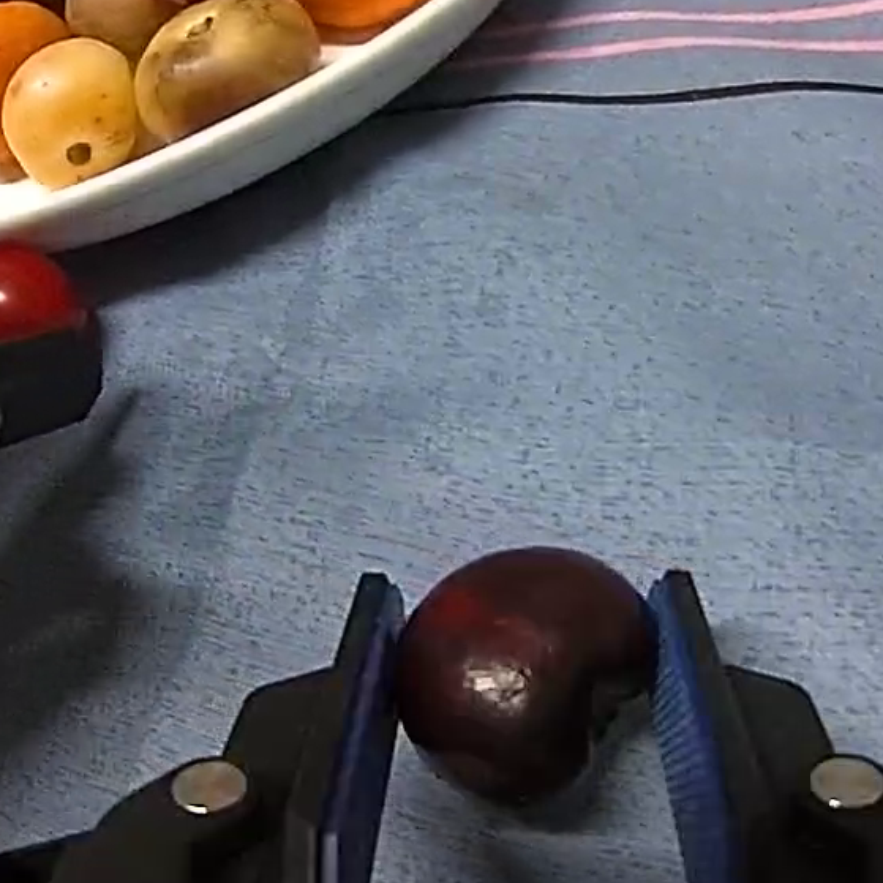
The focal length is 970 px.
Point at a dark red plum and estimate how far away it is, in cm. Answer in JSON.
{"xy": [523, 670], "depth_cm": 10.3}
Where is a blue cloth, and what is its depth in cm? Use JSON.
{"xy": [863, 354], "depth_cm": 16.0}
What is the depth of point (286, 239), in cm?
20.9
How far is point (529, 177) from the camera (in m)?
0.202
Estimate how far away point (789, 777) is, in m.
0.079
